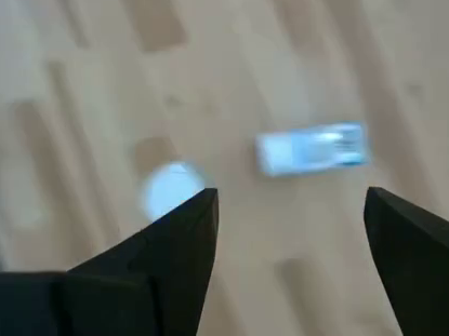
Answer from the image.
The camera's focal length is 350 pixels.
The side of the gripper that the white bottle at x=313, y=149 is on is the right.
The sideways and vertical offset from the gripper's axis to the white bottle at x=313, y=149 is 3.4 centimeters right and 4.9 centimeters down.
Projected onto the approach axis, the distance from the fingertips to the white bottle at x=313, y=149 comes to 16.9 centimeters.
